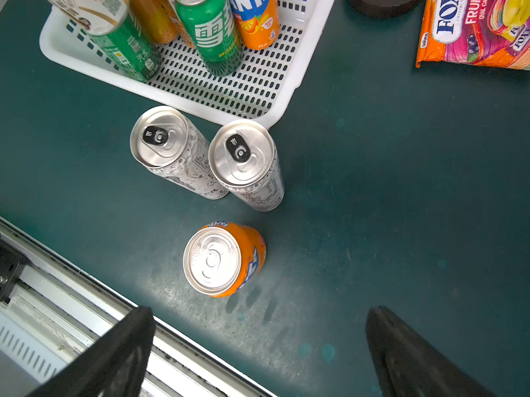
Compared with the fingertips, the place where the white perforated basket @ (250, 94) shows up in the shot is higher.
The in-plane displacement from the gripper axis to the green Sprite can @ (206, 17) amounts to 62 millimeters left and 146 millimeters up.
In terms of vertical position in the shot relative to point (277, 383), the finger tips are further up.
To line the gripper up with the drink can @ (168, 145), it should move 77 millimeters left and 37 millimeters up.
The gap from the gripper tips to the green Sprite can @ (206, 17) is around 306 millimeters.
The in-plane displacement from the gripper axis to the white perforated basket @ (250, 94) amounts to 11 millimeters left and 62 millimeters up.
